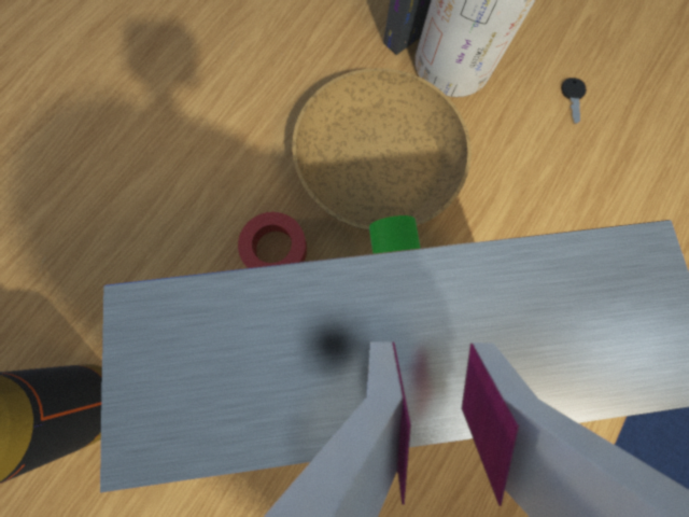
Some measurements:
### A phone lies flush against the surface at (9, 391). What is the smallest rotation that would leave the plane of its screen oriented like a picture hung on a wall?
~0°

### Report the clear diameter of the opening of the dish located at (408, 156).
~142 millimeters

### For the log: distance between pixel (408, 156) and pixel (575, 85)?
~183 millimeters

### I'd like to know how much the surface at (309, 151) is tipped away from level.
~55°

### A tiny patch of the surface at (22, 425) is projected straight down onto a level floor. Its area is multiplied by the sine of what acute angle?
~0°

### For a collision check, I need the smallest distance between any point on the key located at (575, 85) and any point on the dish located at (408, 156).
~121 millimeters

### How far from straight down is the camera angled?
~13°

